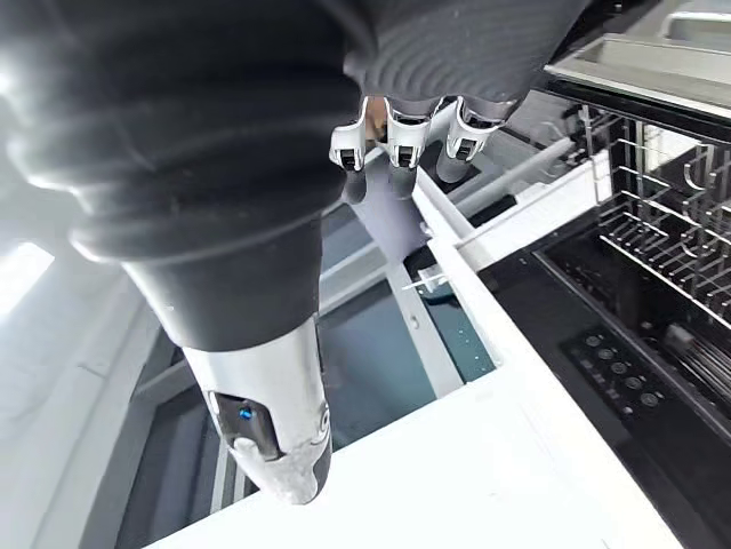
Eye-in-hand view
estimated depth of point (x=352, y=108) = 63 mm
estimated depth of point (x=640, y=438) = 350 mm
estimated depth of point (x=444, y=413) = 993 mm
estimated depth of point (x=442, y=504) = 852 mm
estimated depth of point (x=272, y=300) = 62 mm
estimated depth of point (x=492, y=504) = 799 mm
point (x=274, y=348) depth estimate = 66 mm
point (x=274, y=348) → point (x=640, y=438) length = 441 mm
